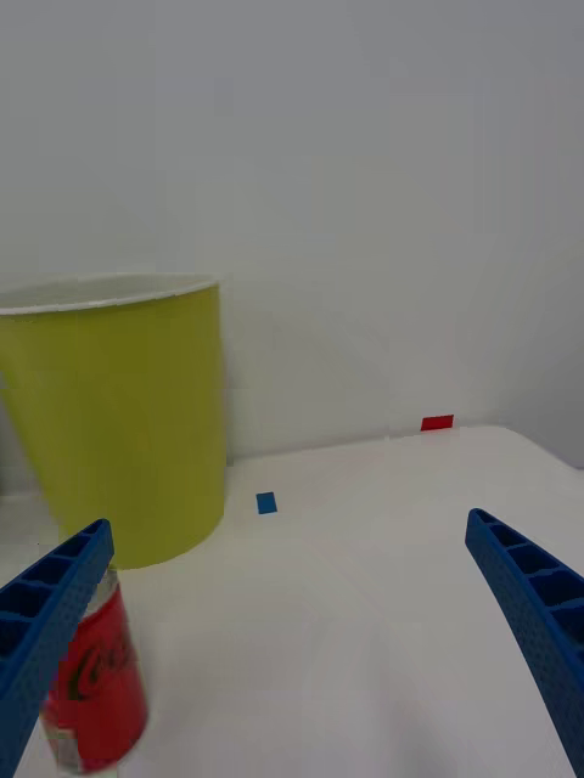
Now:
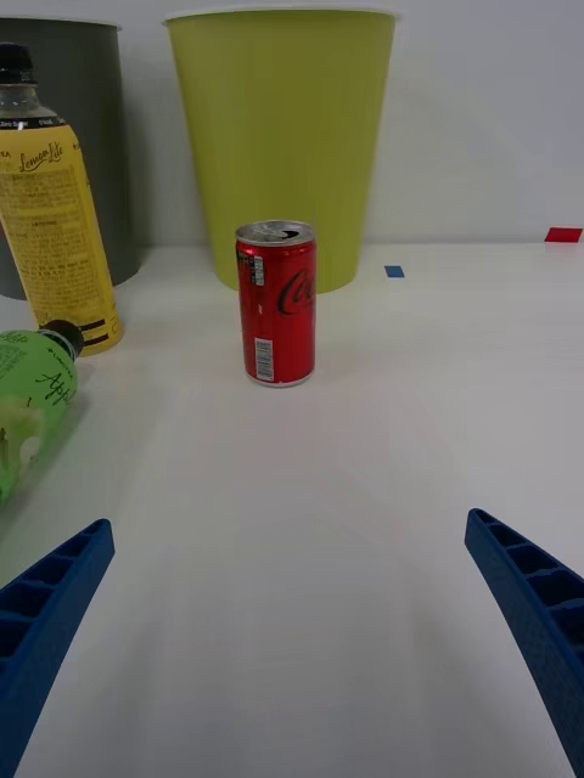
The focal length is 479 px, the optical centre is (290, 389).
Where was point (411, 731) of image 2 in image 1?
out of view
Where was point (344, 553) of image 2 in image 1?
out of view
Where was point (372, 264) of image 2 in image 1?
[245, 490]
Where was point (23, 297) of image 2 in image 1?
out of view
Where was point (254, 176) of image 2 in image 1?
[77, 456]
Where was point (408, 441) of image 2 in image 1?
out of view
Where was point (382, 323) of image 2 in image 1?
[245, 602]
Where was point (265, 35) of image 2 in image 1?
[61, 333]
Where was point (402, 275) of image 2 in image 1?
[273, 508]
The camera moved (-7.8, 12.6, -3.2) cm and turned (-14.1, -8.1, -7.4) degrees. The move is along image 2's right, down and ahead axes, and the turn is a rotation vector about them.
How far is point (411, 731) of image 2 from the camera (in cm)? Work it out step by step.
Same point in image 1: out of view, so can't triangulate
Depth ≈ 16.5 cm
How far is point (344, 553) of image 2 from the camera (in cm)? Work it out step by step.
Same point in image 1: out of view, so can't triangulate
Depth ≈ 22.7 cm
